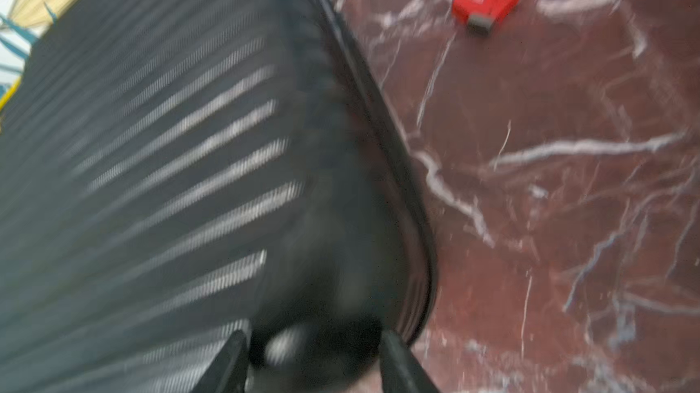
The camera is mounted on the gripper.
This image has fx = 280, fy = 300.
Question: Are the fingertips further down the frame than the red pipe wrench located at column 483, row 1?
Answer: yes

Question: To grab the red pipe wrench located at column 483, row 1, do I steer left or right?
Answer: right

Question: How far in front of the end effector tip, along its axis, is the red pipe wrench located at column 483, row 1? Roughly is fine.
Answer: about 0.29 m

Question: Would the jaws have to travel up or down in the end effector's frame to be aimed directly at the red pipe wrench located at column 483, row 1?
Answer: up

